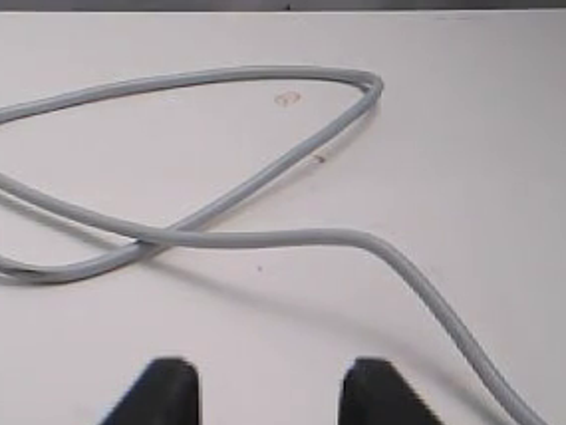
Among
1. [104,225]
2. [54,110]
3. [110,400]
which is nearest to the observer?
[110,400]

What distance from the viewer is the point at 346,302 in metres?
0.414

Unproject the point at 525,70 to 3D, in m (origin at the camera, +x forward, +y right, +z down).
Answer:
(0.598, 0.147, -0.086)

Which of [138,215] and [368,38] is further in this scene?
[368,38]

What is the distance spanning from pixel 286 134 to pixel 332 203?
2.74 inches

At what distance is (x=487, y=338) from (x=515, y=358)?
0.047 ft

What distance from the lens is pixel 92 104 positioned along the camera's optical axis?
0.553 m

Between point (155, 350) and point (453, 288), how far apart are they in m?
0.131

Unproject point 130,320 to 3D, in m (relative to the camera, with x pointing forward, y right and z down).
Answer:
(0.400, -0.063, 0.044)

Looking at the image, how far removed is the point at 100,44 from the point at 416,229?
26.3 cm

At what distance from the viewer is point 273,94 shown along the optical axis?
56.7 cm

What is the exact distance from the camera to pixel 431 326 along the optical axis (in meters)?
0.403

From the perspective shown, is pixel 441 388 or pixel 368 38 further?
pixel 368 38

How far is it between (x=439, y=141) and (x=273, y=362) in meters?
0.195

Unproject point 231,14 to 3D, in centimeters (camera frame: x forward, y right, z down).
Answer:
(65.8, -3.5, -13.3)

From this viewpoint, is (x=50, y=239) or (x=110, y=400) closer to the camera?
(x=110, y=400)

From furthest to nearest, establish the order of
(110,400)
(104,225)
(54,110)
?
(54,110), (104,225), (110,400)

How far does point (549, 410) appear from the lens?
0.367 meters

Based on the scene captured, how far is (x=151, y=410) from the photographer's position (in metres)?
0.100

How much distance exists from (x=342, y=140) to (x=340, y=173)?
34mm

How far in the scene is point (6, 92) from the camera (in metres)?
0.561

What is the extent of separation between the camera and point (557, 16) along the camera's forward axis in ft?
2.188

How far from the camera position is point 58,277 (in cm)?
41.8
